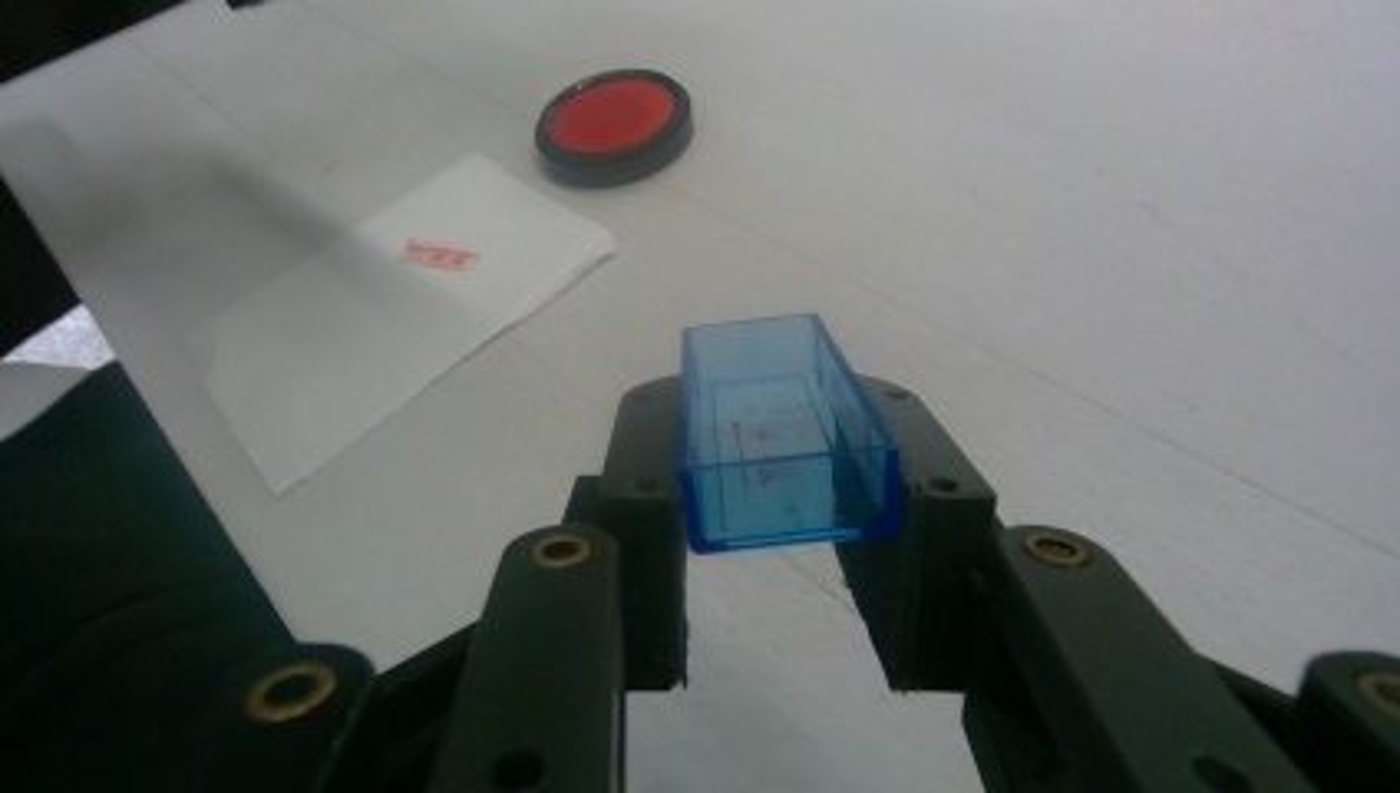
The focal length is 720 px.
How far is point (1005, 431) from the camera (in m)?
0.204
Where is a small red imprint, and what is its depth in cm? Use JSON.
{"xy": [434, 256], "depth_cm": 29.2}
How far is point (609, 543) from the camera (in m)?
0.071
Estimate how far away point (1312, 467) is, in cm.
18.3
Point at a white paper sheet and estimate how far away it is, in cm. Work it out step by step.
Position in the image: (321, 351)
Opposite edges: (229, 418), (553, 201)
Size in pixels = sqrt((553 - 229)^2 + (418 - 201)^2) = 390 px
Actual size: about 14.6 cm
Depth = focal length * actual size / size in pixels = 720 * 14.6 / 390 = 27.0 cm
